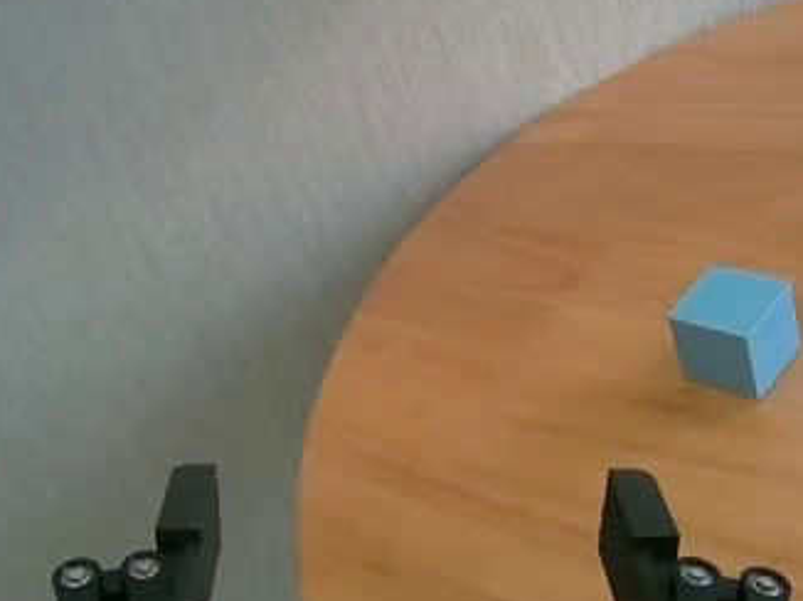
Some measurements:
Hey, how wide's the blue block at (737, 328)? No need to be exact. 5 cm
